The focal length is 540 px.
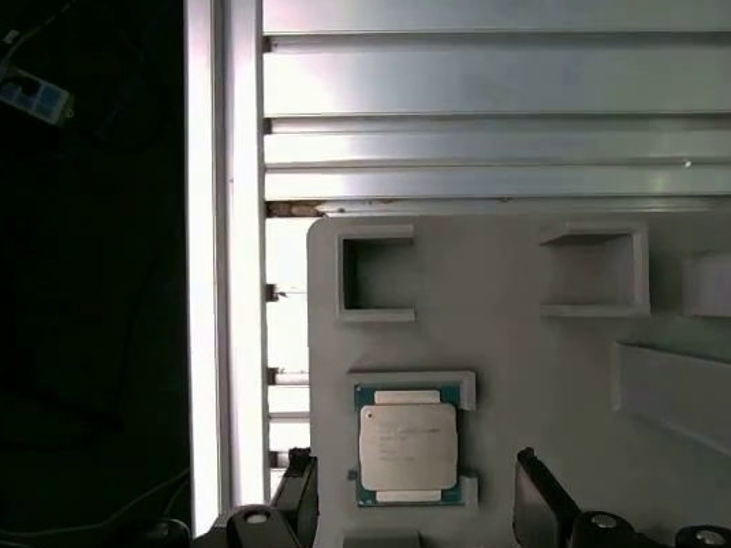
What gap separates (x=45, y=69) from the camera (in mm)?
1112

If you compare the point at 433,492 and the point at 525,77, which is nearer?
the point at 433,492

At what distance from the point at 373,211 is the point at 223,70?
0.100 meters

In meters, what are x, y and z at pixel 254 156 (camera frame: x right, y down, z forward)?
(-0.053, -0.056, 0.263)

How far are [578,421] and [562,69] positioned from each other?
168 mm

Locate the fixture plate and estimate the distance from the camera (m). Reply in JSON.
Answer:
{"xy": [523, 365], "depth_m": 0.248}

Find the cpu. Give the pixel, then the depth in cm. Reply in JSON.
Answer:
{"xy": [410, 447], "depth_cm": 23.4}

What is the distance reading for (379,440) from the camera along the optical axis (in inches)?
9.25

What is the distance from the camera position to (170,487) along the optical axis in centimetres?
108.1

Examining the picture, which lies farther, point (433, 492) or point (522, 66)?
point (522, 66)

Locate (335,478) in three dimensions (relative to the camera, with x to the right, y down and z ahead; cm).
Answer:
(-1.4, 9.5, 24.8)

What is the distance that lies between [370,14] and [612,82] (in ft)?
0.398

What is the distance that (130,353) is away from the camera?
109.1cm

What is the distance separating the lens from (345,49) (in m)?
0.266

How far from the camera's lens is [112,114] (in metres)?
1.106

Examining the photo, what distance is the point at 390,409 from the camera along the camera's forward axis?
0.236 metres

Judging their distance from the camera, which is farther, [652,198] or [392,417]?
[652,198]

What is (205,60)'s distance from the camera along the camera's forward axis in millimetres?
264

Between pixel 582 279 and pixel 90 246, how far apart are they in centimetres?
107.2
